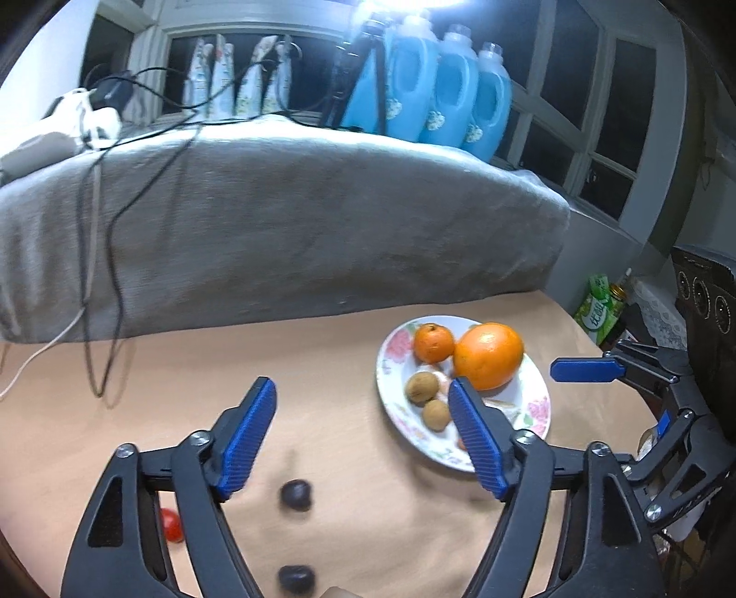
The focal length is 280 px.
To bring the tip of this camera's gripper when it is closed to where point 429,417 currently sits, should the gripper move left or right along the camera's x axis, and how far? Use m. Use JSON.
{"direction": "right", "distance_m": 0.055}

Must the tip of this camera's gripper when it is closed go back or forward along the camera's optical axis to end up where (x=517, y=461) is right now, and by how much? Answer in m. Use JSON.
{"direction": "back", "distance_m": 0.064}

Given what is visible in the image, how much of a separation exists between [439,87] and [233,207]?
1.599ft

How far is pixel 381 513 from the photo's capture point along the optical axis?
0.163 metres

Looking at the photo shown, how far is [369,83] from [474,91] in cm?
21.5

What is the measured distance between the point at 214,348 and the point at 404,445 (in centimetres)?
19.5

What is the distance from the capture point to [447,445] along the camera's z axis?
199 mm

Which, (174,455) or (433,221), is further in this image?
(433,221)

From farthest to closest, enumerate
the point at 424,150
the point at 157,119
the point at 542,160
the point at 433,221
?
1. the point at 542,160
2. the point at 157,119
3. the point at 433,221
4. the point at 424,150

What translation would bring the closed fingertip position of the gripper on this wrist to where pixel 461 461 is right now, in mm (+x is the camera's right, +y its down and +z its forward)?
(73, 81, 47)

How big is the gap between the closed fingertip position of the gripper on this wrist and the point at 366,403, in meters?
0.119

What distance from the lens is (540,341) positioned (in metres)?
0.350

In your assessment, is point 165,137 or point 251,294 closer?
point 165,137

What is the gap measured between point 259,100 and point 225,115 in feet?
0.293

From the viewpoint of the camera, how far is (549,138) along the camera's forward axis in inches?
45.48

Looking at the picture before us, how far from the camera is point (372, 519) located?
0.519ft

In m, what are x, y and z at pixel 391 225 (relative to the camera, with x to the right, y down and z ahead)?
(0.028, -0.078, 0.267)

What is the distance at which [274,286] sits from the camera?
26.6cm

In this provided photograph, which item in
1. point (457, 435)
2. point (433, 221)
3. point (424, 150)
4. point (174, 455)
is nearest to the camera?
point (174, 455)

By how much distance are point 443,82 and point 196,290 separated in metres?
0.560

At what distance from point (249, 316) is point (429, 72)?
1.644ft

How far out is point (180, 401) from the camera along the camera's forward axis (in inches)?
7.61

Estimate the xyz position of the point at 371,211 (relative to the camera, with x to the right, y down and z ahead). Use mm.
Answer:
(9, -86, 251)

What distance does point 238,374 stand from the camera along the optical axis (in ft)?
0.759

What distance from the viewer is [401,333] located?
0.277 meters

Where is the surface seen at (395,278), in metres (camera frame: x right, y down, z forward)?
(0.037, -0.030, 0.318)
